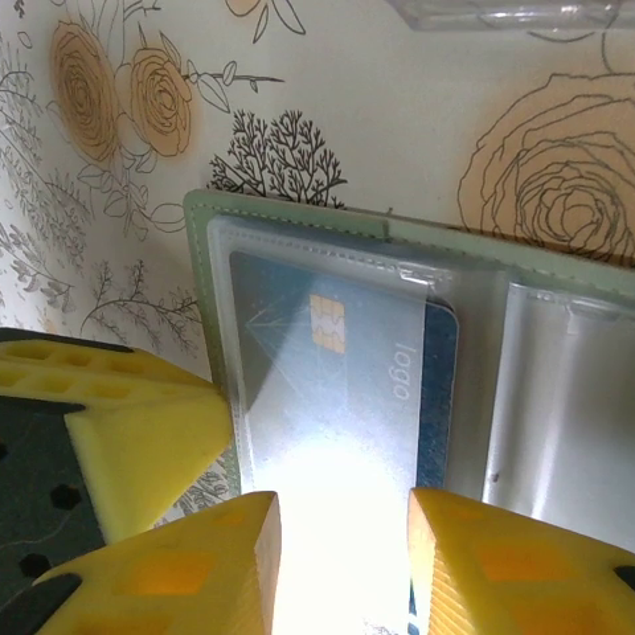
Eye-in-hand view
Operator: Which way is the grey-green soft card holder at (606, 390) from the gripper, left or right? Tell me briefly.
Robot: Should be right.
